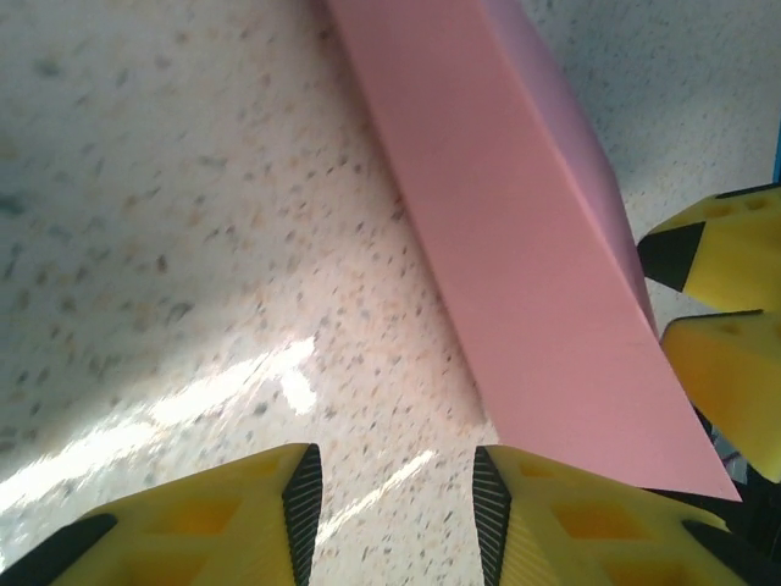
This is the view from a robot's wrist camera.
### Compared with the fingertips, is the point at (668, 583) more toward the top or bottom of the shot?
bottom

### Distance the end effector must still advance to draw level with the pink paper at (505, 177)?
2.0 in

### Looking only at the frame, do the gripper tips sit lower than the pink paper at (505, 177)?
yes

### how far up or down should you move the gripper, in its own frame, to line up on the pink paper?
1.8 in up

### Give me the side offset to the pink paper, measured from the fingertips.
1.0 in to the right

